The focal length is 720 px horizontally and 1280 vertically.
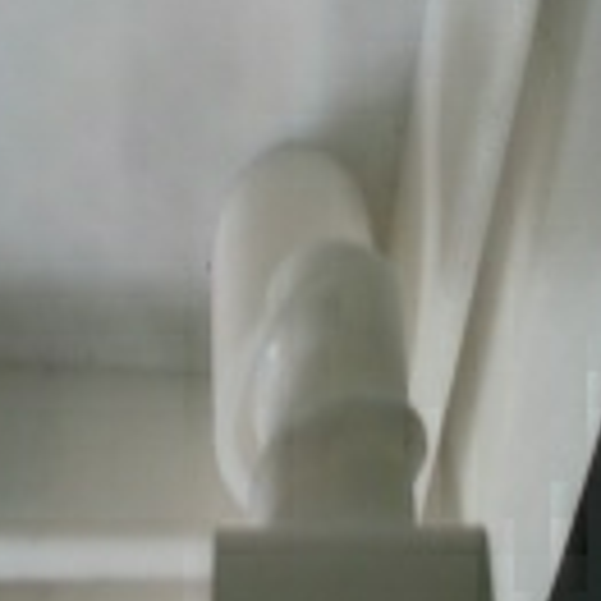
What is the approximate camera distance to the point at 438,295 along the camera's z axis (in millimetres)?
120

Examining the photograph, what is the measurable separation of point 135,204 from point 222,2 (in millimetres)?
28

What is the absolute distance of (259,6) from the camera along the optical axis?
0.405ft

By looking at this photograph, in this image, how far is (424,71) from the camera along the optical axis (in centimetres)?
12.7

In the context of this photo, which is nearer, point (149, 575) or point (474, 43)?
point (474, 43)

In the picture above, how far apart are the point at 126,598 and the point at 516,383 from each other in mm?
76

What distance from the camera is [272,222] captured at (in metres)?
0.13

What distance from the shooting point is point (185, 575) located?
0.14m

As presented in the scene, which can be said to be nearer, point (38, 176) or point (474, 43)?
point (474, 43)

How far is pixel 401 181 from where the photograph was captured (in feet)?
0.45

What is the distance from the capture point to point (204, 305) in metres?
0.14

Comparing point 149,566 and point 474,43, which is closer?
point 474,43

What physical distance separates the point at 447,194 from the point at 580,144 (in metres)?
0.02

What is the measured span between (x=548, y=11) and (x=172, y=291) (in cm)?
7.5

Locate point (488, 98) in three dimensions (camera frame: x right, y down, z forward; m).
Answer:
(0.028, -0.017, 0.107)

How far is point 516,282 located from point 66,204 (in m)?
0.08

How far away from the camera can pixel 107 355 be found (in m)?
0.15

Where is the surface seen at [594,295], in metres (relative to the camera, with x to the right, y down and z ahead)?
(0.050, 0.000, 0.124)

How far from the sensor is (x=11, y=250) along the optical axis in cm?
13.6

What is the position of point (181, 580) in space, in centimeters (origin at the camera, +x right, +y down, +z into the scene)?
(-2.3, 3.0, 13.7)
